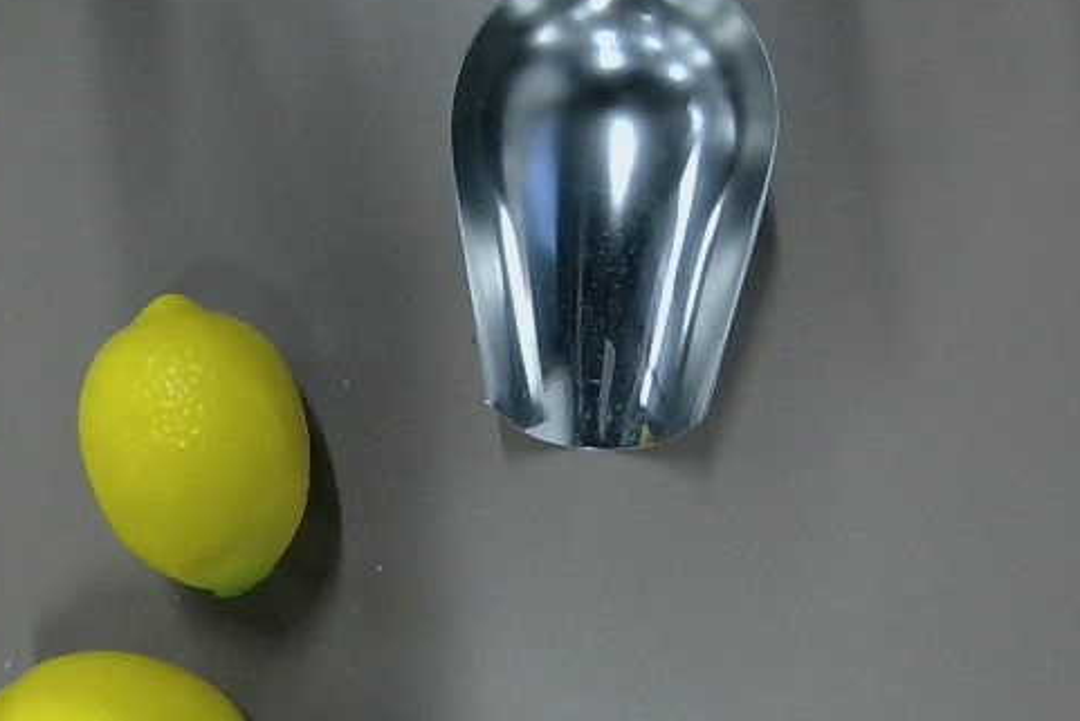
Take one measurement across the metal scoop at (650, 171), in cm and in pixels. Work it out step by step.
Real size ~ 9.5 cm
Edge pixels: (456, 171), (769, 171)
Apparent size = 769 - 456 = 313 px
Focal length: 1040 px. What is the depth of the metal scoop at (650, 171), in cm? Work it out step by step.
Depth = focal length * real size / apparent size = 1040 * 9.5 / 313 = 31.6 cm
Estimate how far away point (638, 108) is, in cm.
31.1
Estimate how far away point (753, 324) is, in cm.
34.9
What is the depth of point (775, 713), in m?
0.35
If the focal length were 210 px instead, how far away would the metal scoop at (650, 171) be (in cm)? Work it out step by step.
Depth = focal length * real size / apparent size = 210 * 9.5 / 313 = 6.4 cm
